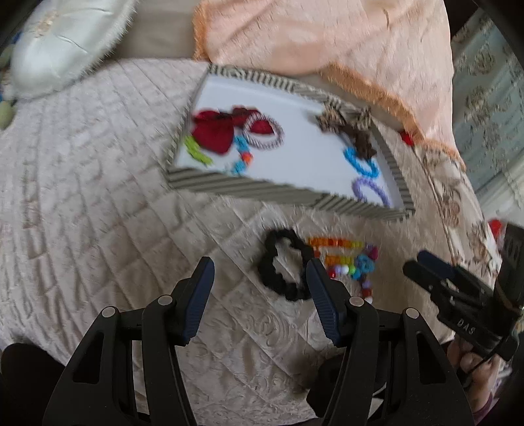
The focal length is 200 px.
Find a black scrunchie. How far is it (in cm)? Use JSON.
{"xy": [273, 280], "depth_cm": 15.9}
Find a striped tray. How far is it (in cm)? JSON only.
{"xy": [195, 179], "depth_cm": 17.0}
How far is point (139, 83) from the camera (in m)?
0.25
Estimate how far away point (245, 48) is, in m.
0.31
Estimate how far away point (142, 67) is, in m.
0.28
